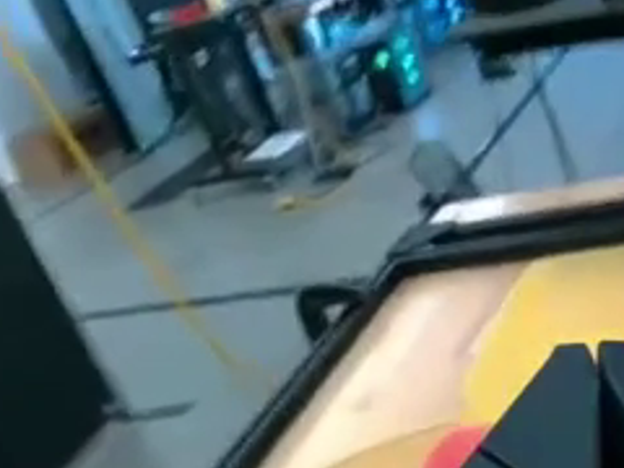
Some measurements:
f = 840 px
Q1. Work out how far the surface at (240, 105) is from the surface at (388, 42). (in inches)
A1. roughly 38.4 in

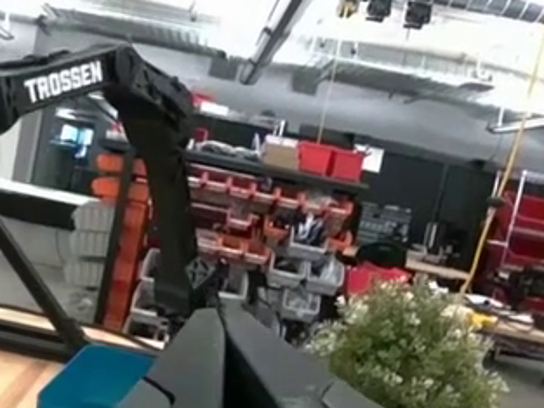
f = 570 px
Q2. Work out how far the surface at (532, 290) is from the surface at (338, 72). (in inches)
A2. roughly 94.1 in

